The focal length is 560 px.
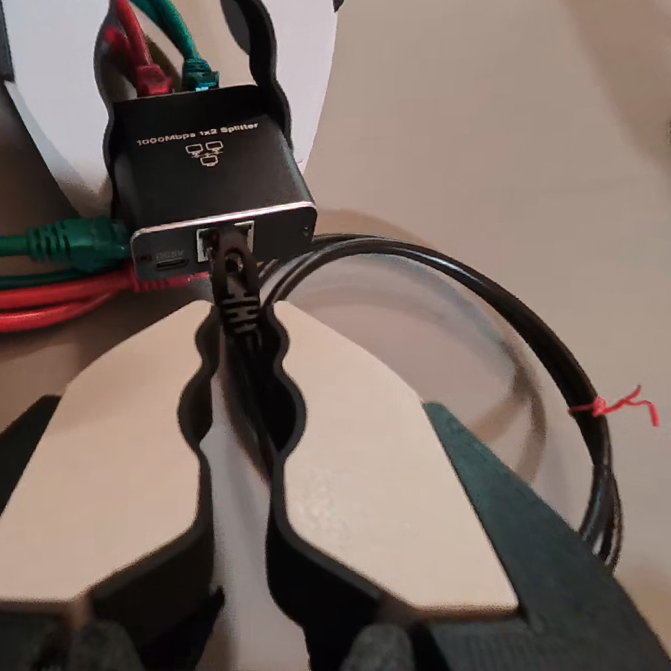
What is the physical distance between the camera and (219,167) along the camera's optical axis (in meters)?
0.15

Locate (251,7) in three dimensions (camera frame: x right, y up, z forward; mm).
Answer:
(-25, 93, 156)

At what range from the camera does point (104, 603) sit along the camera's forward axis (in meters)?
0.06

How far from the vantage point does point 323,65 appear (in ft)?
0.57

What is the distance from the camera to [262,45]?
16.7 centimetres

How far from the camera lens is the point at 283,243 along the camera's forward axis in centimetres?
16.0

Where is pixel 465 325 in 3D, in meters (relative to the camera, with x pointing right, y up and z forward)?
(0.050, 0.004, 0.241)

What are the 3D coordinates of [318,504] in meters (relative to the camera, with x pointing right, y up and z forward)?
(-0.003, -0.023, 0.077)

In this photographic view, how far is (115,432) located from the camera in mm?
84

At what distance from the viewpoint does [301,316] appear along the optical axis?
12.1cm

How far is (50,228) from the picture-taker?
152 mm

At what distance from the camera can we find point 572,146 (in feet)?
1.04
